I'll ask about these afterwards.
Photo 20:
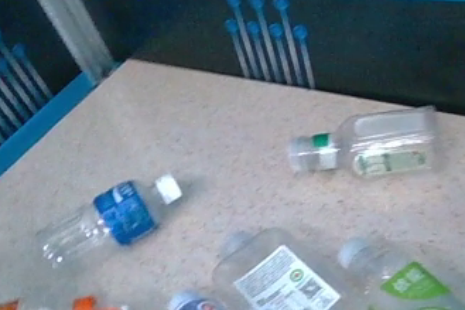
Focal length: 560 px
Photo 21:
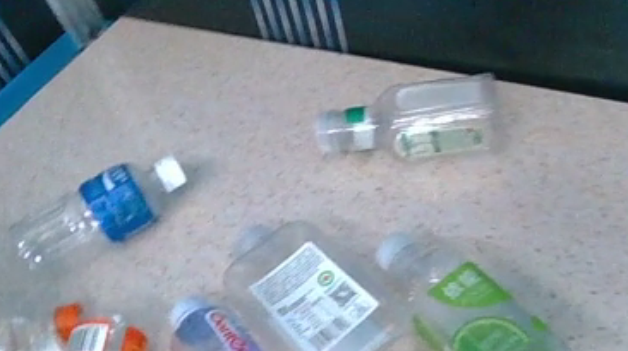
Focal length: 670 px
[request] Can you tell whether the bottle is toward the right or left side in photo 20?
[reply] right
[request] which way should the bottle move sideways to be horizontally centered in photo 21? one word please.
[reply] left
